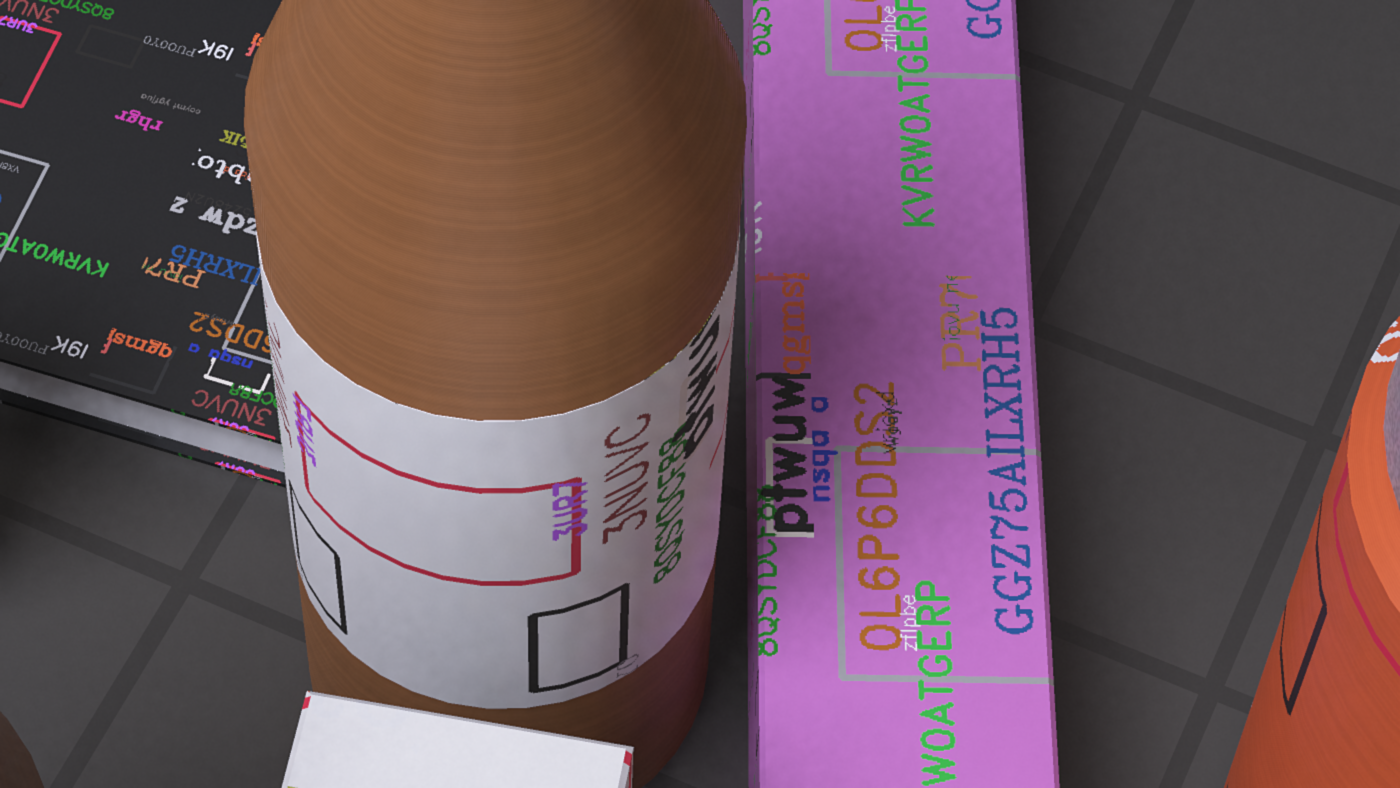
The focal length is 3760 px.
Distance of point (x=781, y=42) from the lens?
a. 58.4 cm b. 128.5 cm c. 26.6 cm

a.

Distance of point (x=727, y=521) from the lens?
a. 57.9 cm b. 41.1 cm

a.

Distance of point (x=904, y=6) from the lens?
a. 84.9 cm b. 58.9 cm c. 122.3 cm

b.

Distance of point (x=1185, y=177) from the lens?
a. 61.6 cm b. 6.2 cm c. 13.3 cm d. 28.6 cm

a.

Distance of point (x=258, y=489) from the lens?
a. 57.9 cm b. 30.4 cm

a.

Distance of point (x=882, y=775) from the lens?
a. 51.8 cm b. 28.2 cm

a.

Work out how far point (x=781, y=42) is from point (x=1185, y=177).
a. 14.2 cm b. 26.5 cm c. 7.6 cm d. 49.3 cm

c.

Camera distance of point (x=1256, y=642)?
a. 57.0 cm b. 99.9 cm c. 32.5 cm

a.

